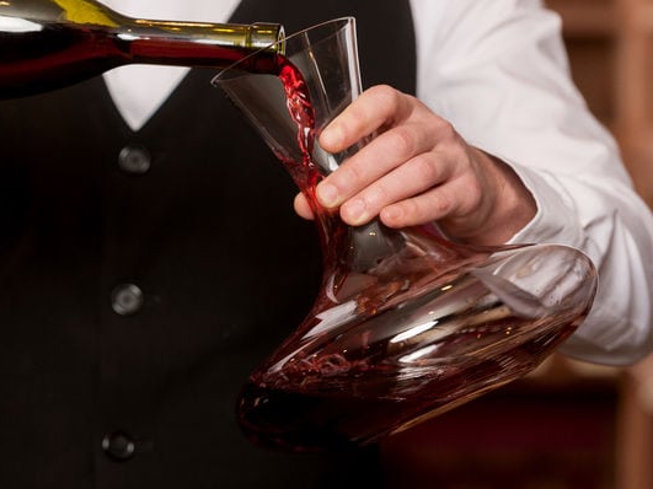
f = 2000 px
Estimate the distance between the camera and the wine decanter at (386, 284). Round it. Write numbers in words.
Answer: One hundred eleven centimetres
Using depth, how far is the spot at pixel (178, 143) from the black vest at (123, 224)? Round it. Write numbers in words.
Answer: Seven centimetres
If you measured straight from the wine decanter at (386, 284) to the spot at pixel (480, 91) with a ruler, what would you get? Round it. Write numbers in words.
Answer: Thirty-seven centimetres
Any idea how far the spot at pixel (540, 123) is from the spot at pixel (343, 87)? Round it. Write numbers in words.
Answer: Thirty-five centimetres
Estimate how far from the lens the black vest at (123, 224) is. Round it. Write numbers in words.
Answer: One hundred forty-five centimetres
Which would the camera see as farther away: the spot at pixel (480, 91) or the spot at pixel (343, 87)?
Answer: The spot at pixel (480, 91)
Find the distance between the spot at pixel (540, 123) and the camera. Round it. Write numbers in words.
Answer: One hundred forty centimetres
